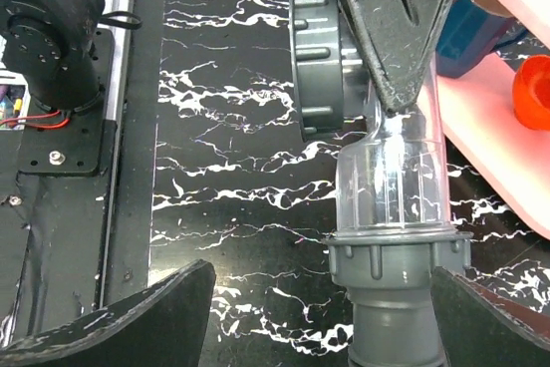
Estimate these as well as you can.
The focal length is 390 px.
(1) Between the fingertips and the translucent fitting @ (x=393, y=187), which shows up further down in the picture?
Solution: the fingertips
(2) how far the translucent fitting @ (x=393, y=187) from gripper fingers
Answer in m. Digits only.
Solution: 0.047
